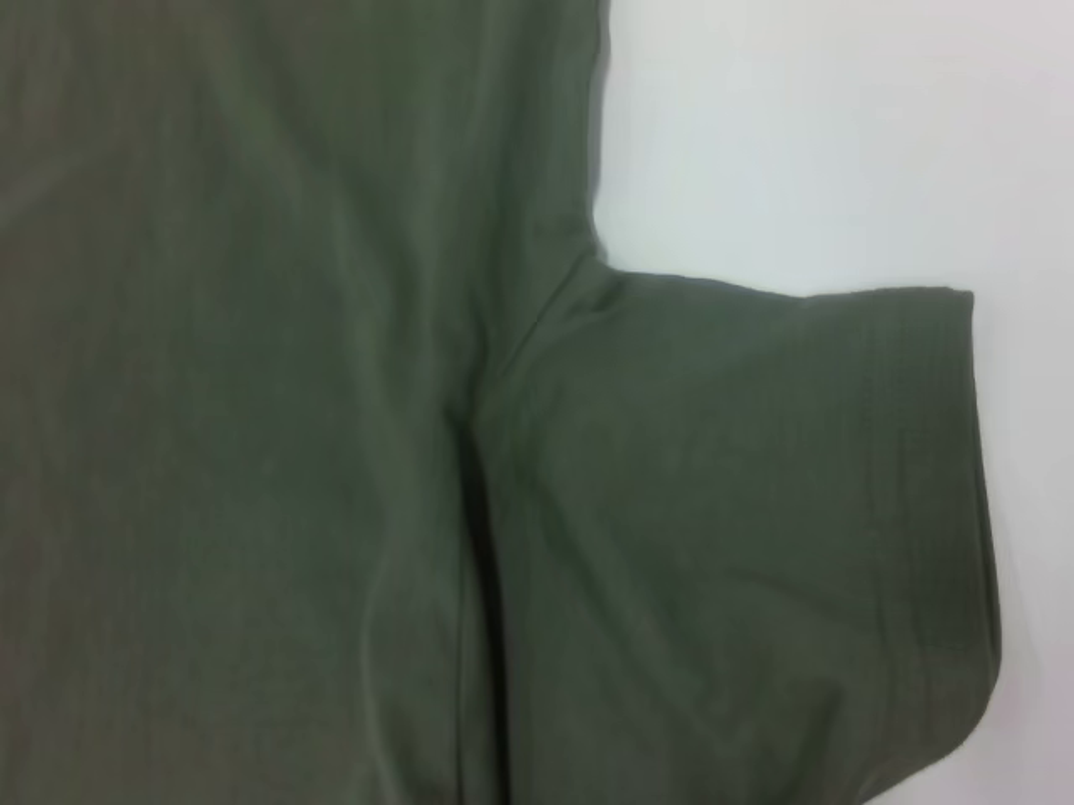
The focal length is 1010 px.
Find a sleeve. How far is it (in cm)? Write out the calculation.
Location: (735, 487)
Edges: (497, 549), (985, 511)
Size in pixels = √((985 − 497)² + (549 − 511)²) = 489 px
Actual size ≈ 11.1 cm
Depth = focal length × actual size / size in pixels = 1010 × 11.1 / 489 = 22.9 cm
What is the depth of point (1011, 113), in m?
0.250
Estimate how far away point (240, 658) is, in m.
0.255
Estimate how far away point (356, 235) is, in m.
0.290
